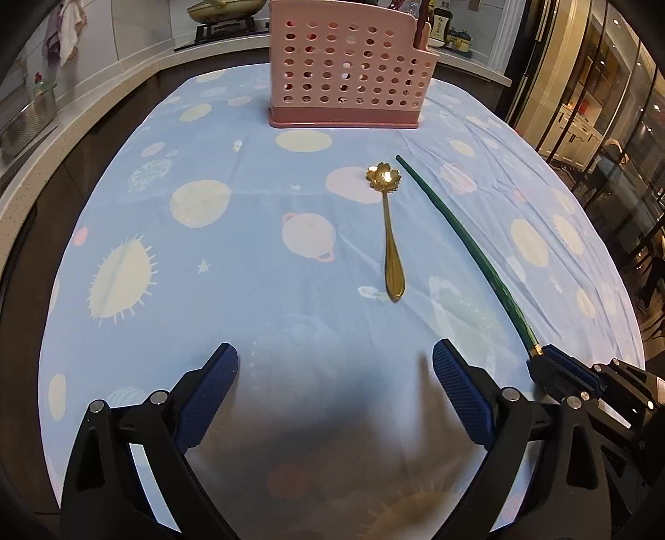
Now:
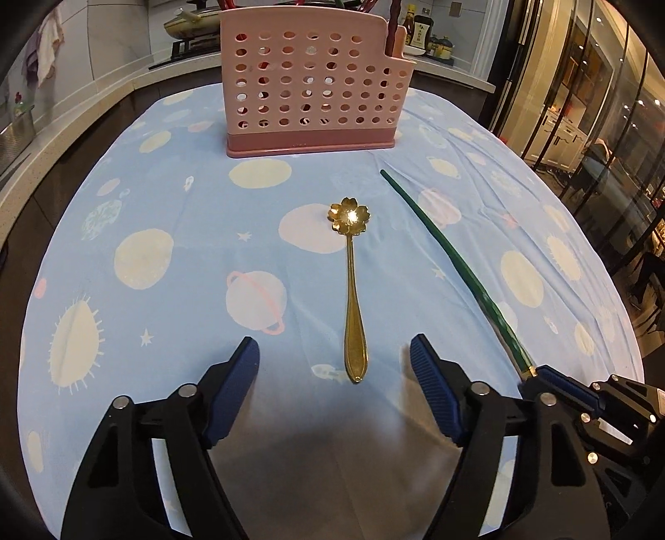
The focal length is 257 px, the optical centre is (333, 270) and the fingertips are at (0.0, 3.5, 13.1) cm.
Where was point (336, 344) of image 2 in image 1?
[378, 271]
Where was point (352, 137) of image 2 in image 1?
[382, 116]
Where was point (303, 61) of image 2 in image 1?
[344, 48]
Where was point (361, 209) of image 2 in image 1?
[394, 172]
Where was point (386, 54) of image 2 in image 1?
[414, 46]
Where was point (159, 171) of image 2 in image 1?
[206, 136]
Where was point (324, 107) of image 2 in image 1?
[359, 89]
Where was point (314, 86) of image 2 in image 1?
[351, 70]
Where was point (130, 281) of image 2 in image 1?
[187, 221]
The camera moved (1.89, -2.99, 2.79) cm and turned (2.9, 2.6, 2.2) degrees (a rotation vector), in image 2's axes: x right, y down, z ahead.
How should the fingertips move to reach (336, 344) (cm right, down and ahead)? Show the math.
In image 1: (378, 271)
Lens distortion: small
With the camera's turn undone = (378, 271) rotated by (-2.9, -2.6, -2.2) degrees = (366, 282)
Shift in y = 282 - 344 = -62 px
Pixels from centre = 282 - 270 = 12 px
Depth = (focal length · move down - pixels from centre · move ahead) / shift = (257 · (-2.99) - 12 · 2.79) / (-62) = (-768.43 - 33.48) / (-62) = -801.91 / (-62) = 12.9 cm
Right of the camera ≈ 0.2 cm
Down from the camera ≈ 3.9 cm
Offset = (right, down, depth) - fingertips = (0.2, 3.9, 12.9) - (0.0, 3.5, 13.1) = (0.2, 0.4, -0.2) cm
Is that point where the fingertips would close? yes
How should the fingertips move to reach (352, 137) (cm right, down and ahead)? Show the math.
In image 1: (382, 116)
Lens distortion: too large to triangulate
Depth by eye ≈ 23.7 cm
Right of the camera ≈ 2.0 cm
Down from the camera ≈ -13.6 cm
Offset = (right, down, depth) - fingertips = (2.0, -13.6, 23.7) - (0.0, 3.5, 13.1) = (2.0, -17.1, 10.6) cm
Is that point where the fingertips would close? no
